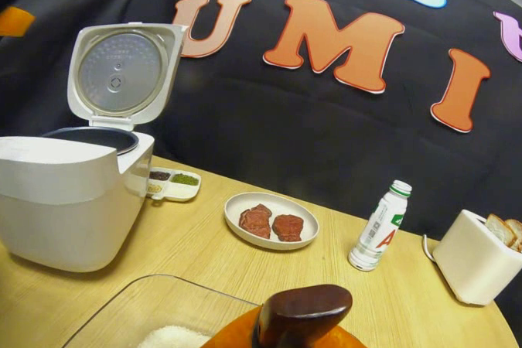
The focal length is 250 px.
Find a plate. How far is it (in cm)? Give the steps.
Location: (243, 200)
Opposite edges: (224, 206), (316, 236)
Apparent size = √((316 − 224)² + (236 − 206)²) = 97 px
Real size ≈ 21.2 cm
Depth = focal length × real size / apparent size = 250 × 21.2 / 97 = 54.6 cm
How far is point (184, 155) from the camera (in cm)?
81.9
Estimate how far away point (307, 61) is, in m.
0.616
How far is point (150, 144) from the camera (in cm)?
38.2
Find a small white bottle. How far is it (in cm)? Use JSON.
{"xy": [388, 216], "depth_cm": 40.7}
